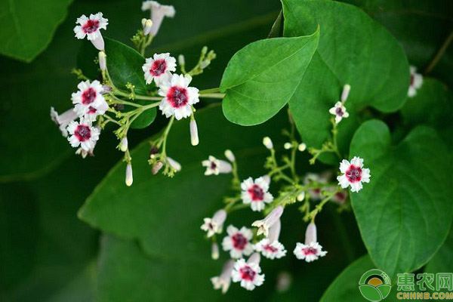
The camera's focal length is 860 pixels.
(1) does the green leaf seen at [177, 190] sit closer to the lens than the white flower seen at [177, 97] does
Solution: nope
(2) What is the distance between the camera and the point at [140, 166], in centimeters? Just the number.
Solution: 24.3
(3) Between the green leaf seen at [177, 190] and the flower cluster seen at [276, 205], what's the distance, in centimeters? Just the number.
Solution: 5.1
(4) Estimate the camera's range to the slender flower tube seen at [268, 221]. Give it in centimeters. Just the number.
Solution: 20.8
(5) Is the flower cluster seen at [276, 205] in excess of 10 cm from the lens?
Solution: yep
